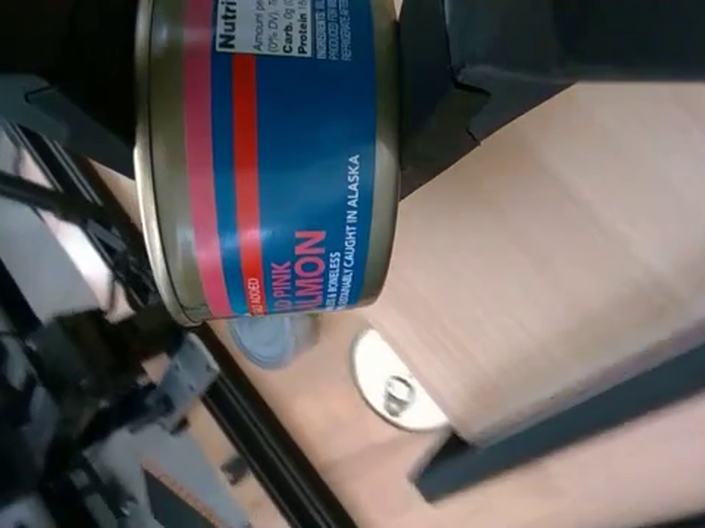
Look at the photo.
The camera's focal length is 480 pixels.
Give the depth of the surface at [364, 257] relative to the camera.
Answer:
Approximately 87mm.
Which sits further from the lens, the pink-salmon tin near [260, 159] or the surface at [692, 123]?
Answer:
The surface at [692, 123].
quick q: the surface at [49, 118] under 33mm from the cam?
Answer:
No.
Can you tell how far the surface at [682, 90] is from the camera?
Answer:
Approximately 119mm.
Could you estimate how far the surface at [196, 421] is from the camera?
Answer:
Approximately 598mm.
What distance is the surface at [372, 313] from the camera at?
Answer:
Approximately 195mm.
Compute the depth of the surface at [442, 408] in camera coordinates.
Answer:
Approximately 189mm.
